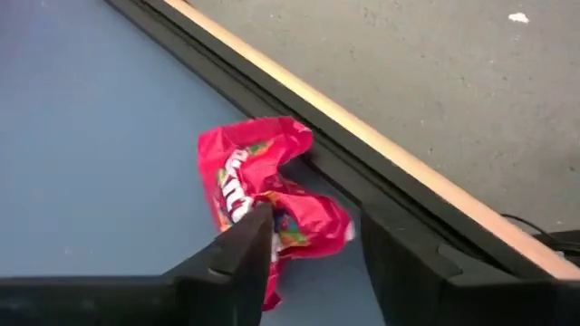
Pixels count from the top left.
How much distance separates the camera from the spot at pixel (150,179)? A rough figure will do. Answer: I'd say 0.16 meters.
How much distance separates the camera from the crumpled red candy packet at (258,167)? A rough figure will do. Answer: I'd say 0.11 meters.
How much distance separates the camera from the spot at pixel (357,146)? A rough figure will do. Answer: I'd say 0.11 meters.
How much distance separates the camera from the spot at pixel (211,155)? A rough figure will do. Answer: I'd say 0.11 meters.
How much distance separates the camera from the spot at pixel (15,216)? A rough figure will do. Answer: I'd say 0.17 meters.
How much distance separates the camera from the spot at pixel (241,201)? A rough figure will do. Answer: I'd say 0.10 meters.
What distance separates the spot at pixel (15,216) from the crumpled red candy packet at (258,167)? A rough figure will do. Answer: About 0.17 meters, straight-line.
